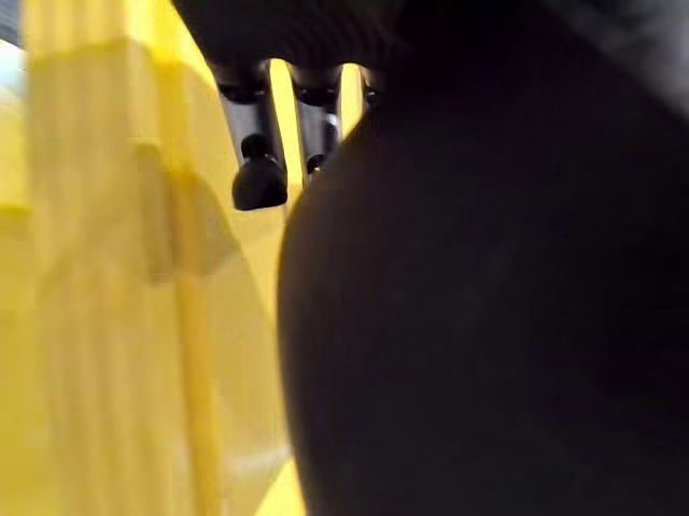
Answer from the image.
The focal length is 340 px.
### Give the 3D distance separating the spot at pixel 285,385 and the spot at pixel 42,272. Use centimetres. Digits only.
10.6

### How far is the spot at pixel 42,272 from me, looking through this camera in centimetres? Digits only.
11.9

### I'm trying to figure out how much farther back the spot at pixel 207,368 is than the spot at pixel 543,245. Any idea in centimetres? Digits only.
9.8

### Depth check: is the spot at pixel 82,474 in front of the spot at pixel 285,385 from the camera's point of view? Return a boolean.
false

### Measure how far the spot at pixel 543,245 and the spot at pixel 82,474 are from each other. Use centimetres. Digits only.
15.9

### The spot at pixel 100,254 further away than the spot at pixel 212,140? Return a boolean.
false

### Determine the distance from the spot at pixel 100,254 to the spot at pixel 207,368. Use centimetres. Digits only.
6.0

